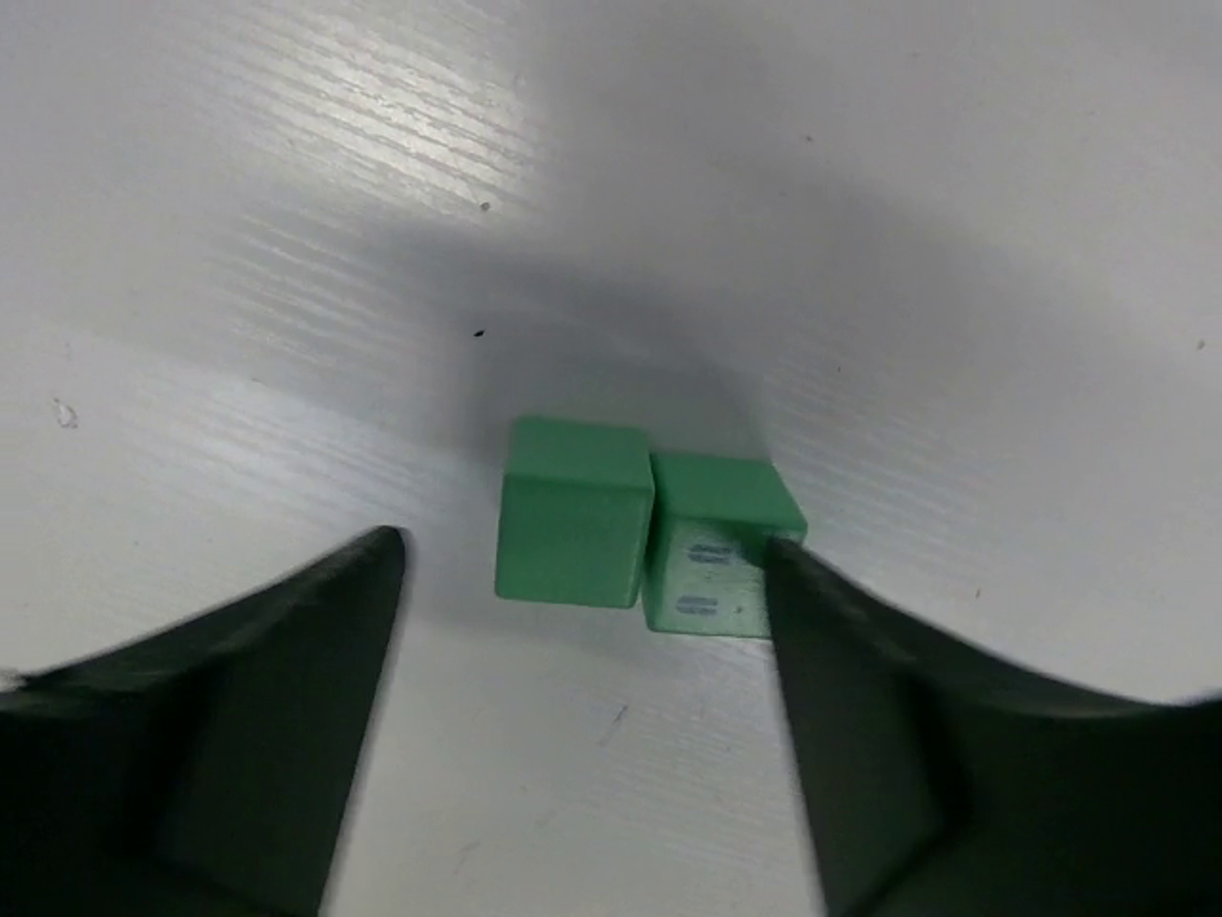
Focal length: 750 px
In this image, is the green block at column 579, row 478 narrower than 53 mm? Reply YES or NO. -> YES.
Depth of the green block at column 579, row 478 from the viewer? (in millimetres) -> Roughly 144 mm.
